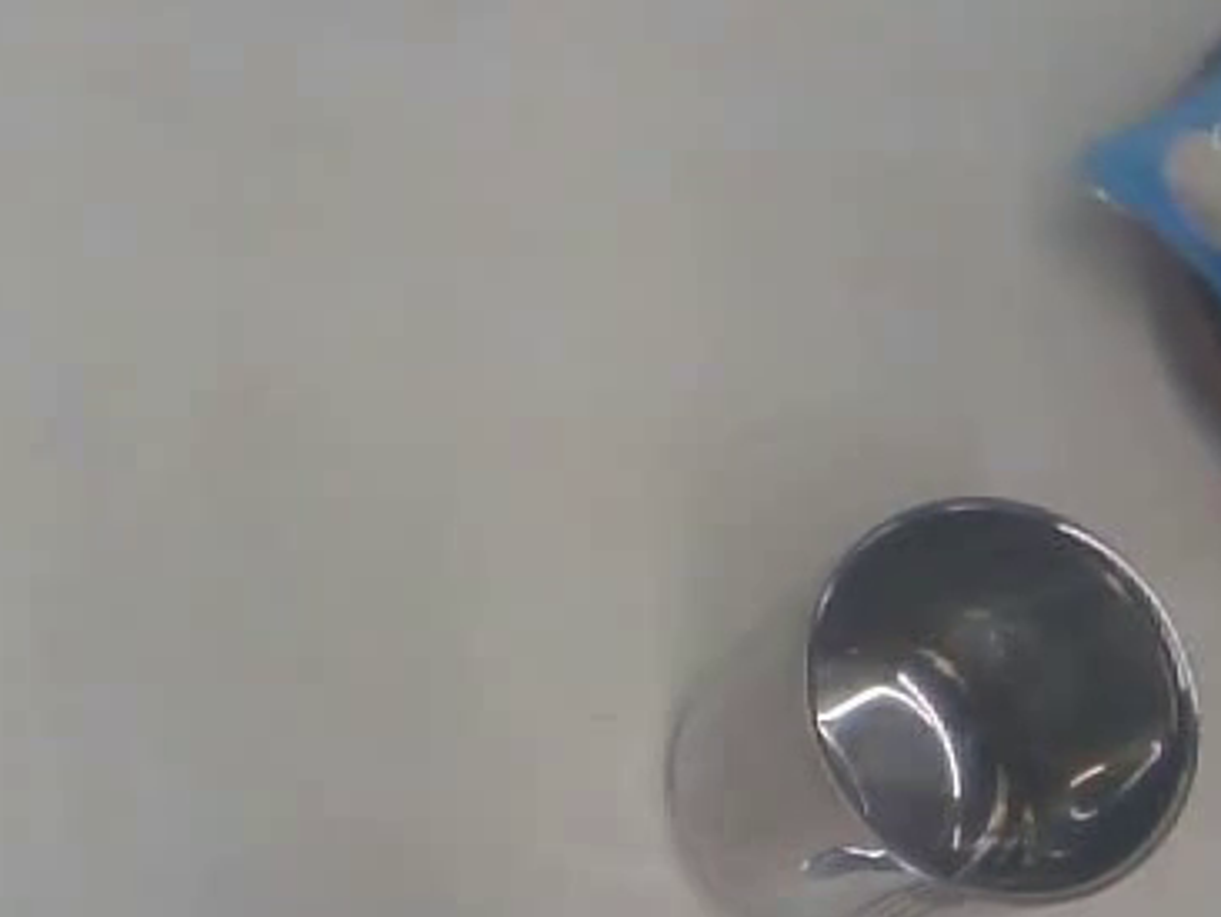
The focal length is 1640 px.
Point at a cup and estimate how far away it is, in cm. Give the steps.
Location: (972, 728)
Endpoints: (668, 778), (1185, 659)
Span in the image = sqrt((1185 - 668)**2 + (778 - 659)**2) = 531 px
True span ~ 10.3 cm
Depth = focal length * true span / span in the image = 1640 * 10.3 / 531 = 31.8 cm
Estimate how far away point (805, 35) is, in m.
0.40
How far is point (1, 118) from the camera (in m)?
0.36
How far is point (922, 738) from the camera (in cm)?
33.7
